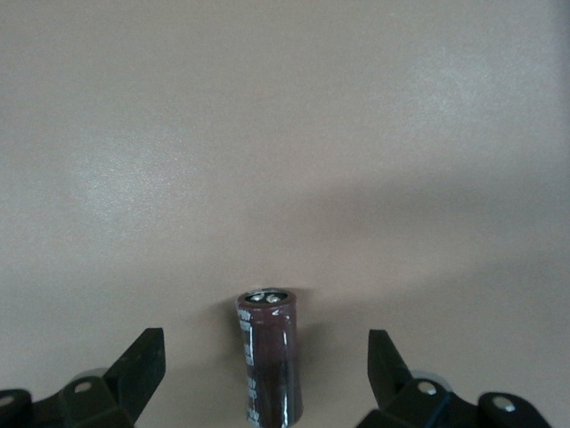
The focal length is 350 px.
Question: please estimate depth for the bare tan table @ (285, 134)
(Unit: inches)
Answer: Its depth is about 7.1 in.

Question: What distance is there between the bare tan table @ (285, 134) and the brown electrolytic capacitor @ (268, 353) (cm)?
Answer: Close to 10.8 cm.

